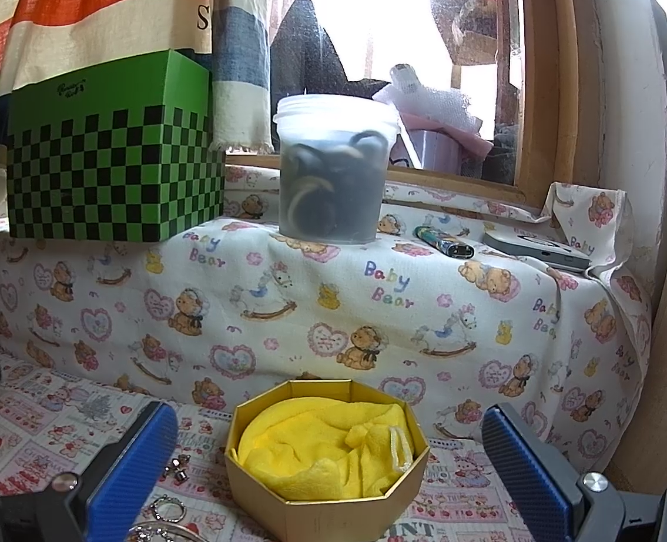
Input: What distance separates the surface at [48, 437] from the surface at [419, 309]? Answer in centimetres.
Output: 29.3 centimetres
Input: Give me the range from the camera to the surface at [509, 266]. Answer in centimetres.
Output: 23.6 centimetres
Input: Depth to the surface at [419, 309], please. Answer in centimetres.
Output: 23.5 centimetres
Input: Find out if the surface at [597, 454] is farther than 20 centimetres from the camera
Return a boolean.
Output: true
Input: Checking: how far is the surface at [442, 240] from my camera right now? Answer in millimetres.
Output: 267 millimetres
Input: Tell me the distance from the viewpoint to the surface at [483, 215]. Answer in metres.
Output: 0.332 metres
